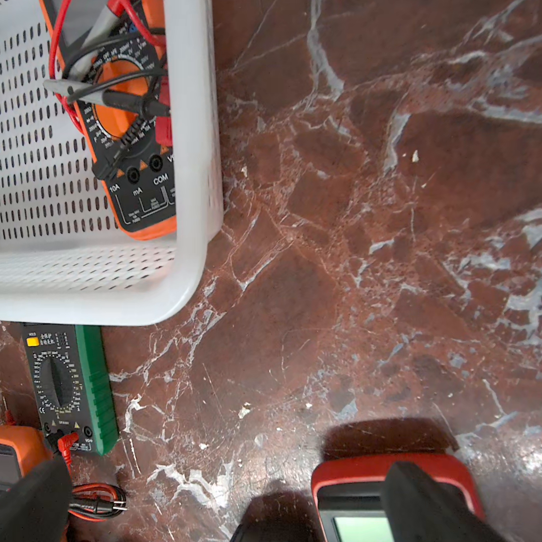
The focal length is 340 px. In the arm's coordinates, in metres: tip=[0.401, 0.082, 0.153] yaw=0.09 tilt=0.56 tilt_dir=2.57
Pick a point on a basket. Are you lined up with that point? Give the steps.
Basket: at (16, 306)
Where the gripper would land: (322, 337)
Error right in the picture ≈ -0.150 m
Error up in the picture ≈ 0.025 m
Picture right, in the arm's axes = (cos(yaw), sin(yaw)) = (cos(0.09), sin(0.09)) = (0.996, 0.090)
Picture up, in the arm's axes = (-sin(yaw), cos(yaw)) = (-0.090, 0.996)
Move = error right × picture right + error up × picture up = -0.150 × (0.996, 0.090) + 0.025 × (-0.090, 0.996) = (-0.152, 0.011) m
New position = tip + move = (0.401, 0.082) + (-0.152, 0.011) = (0.249, 0.093) m
Distance to move = √((-0.152)² + 0.011²) = 0.152 m
Lined up (within 0.02 m)? 0.152 ≥ 0.02, so no
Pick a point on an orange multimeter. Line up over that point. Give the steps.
Orange multimeter: at (130, 138)
Where the gripper would land: (322, 337)
Error right in the picture ≈ -0.112 m
Error up in the picture ≈ 0.119 m
Picture right, in the arm's axes = (cos(yaw), sin(yaw)) = (cos(0.09), sin(0.09)) = (0.996, 0.090)
Picture up, in the arm's axes = (-sin(yaw), cos(yaw)) = (-0.090, 0.996)
Move = error right × picture right + error up × picture up = -0.112 × (0.996, 0.090) + 0.119 × (-0.090, 0.996) = (-0.122, 0.108) m
New position = tip + move = (0.401, 0.082) + (-0.122, 0.108) = (0.279, 0.190) m
Distance to move = √((-0.122)² + 0.108²) = 0.163 m
Lined up before the move (within 0.02 m)? 0.163 ≥ 0.02, so no
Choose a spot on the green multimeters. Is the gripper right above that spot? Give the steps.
Green multimeters: at (66, 385)
Where the gripper would land: (322, 337)
Error right in the picture ≈ -0.218 m
Error up in the picture ≈ -0.064 m
Picture right, in the arm's axes = (cos(yaw), sin(yaw)) = (cos(0.09), sin(0.09)) = (0.996, 0.090)
Picture up, in the arm's axes = (-sin(yaw), cos(yaw)) = (-0.090, 0.996)
Move = error right × picture right + error up × picture up = -0.218 × (0.996, 0.090) + (-0.064) × (-0.090, 0.996) = (-0.211, -0.083) m
New position = tip + move = (0.401, 0.082) + (-0.211, -0.083) = (0.190, -0.001) m
Distance to move = √((-0.211)² + (-0.083)²) = 0.227 m
Lined up (within 0.02 m)? 0.227 ≥ 0.02, so no
